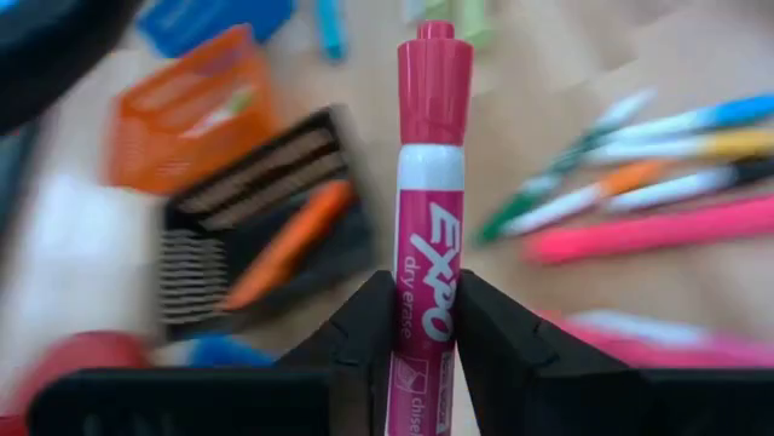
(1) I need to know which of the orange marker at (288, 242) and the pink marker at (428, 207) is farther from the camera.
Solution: The orange marker lies farther out.
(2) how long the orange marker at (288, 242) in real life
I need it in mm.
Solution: It's 117mm long.
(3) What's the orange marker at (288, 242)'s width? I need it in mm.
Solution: 23mm wide.
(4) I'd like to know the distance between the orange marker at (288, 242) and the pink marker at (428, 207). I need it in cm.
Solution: Around 19.8cm, point to point.
